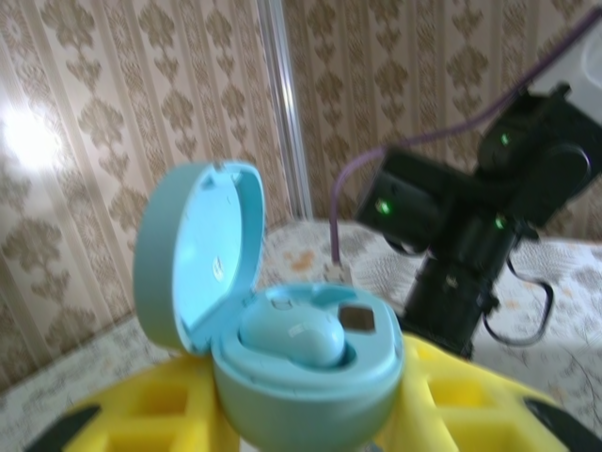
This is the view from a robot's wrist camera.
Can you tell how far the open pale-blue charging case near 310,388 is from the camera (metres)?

0.059 meters

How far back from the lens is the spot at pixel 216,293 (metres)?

0.093 meters

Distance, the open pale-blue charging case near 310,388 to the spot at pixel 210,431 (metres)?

0.018 meters

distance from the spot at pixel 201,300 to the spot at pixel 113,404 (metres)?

0.028 meters

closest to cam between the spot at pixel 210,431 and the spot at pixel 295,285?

The spot at pixel 210,431

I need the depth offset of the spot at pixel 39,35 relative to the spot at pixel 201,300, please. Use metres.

0.385 meters

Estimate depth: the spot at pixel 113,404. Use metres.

0.061 meters

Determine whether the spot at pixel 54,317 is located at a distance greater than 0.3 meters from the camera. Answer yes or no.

Yes

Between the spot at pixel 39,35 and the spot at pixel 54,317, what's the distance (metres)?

0.376 meters

